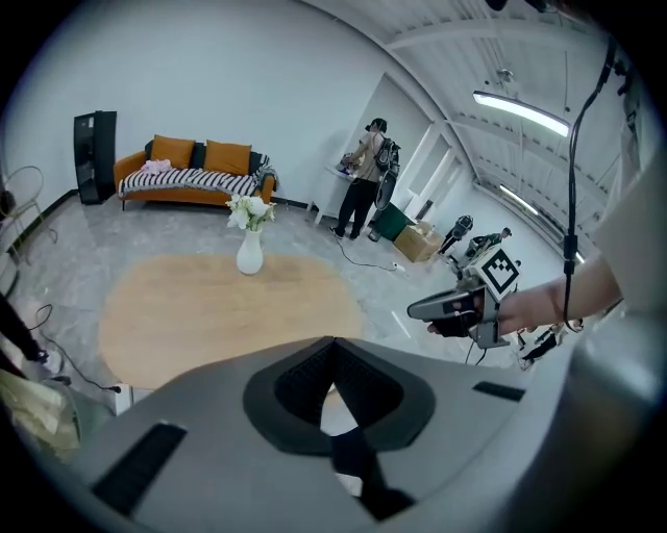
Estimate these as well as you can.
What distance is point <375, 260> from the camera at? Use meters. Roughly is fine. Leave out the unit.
2.1
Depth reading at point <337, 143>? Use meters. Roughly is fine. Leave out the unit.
1.9
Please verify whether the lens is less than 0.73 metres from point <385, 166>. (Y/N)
N
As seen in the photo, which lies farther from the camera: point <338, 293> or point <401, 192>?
point <401, 192>
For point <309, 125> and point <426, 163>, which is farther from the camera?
point <426, 163>
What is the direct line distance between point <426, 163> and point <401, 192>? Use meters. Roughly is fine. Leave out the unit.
0.9
